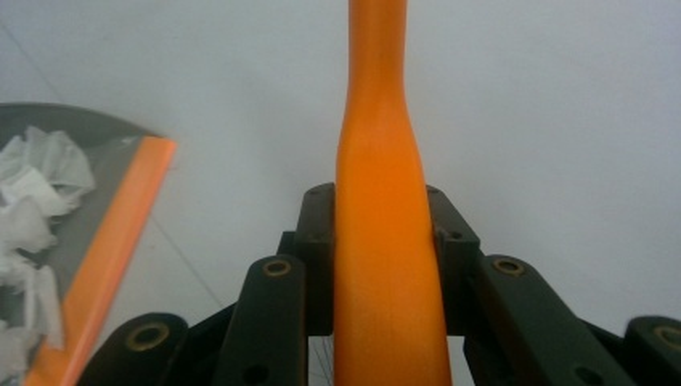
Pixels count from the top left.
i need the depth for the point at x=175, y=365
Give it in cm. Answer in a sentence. From where the picture was taken, the point at x=175, y=365 is about 5.3 cm away.
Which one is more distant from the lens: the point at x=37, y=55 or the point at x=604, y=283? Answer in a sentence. Between the point at x=37, y=55 and the point at x=604, y=283, the more distant from the lens is the point at x=37, y=55.
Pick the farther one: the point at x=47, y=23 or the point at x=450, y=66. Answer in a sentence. Between the point at x=47, y=23 and the point at x=450, y=66, the more distant from the lens is the point at x=47, y=23.
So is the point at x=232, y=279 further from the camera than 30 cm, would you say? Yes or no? No
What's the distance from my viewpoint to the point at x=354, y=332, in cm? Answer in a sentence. The distance between the lens and the point at x=354, y=332 is 6.9 cm.
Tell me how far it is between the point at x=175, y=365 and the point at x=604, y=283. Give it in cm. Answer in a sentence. The actual distance between the point at x=175, y=365 and the point at x=604, y=283 is close to 15.2 cm.
